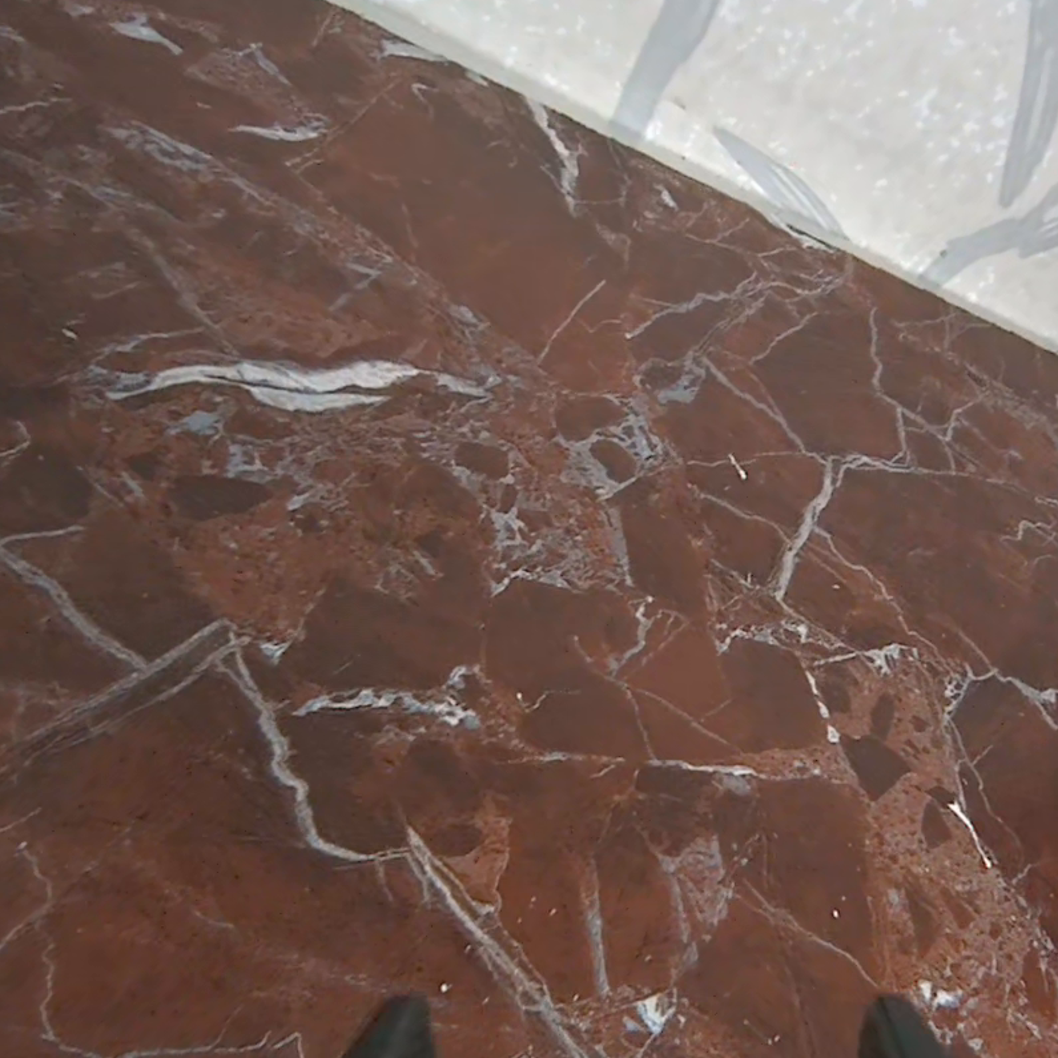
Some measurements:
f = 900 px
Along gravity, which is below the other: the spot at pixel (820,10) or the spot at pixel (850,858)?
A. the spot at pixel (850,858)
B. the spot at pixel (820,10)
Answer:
A
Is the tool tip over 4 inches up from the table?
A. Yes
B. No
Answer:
A
